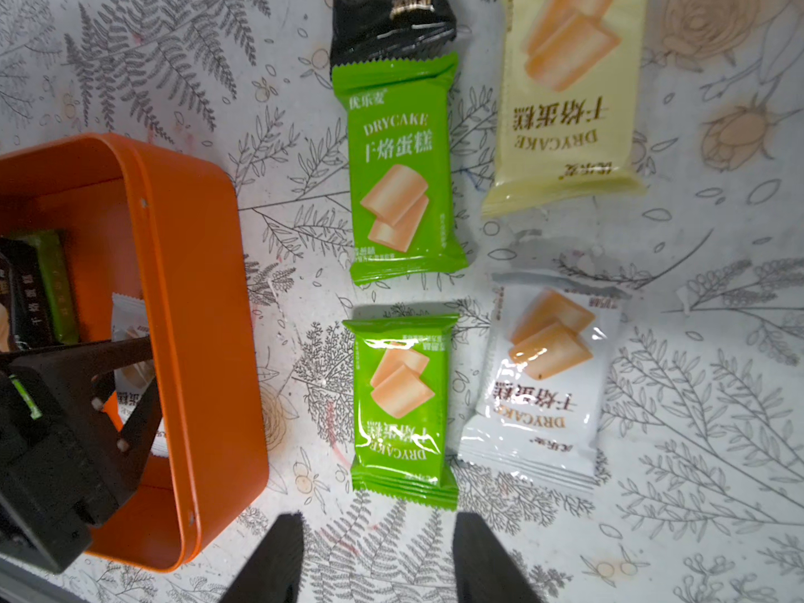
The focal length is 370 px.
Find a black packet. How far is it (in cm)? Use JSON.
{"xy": [391, 23], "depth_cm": 14.5}
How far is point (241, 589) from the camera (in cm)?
6.8
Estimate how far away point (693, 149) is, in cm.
13.1
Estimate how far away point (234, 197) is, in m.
0.19
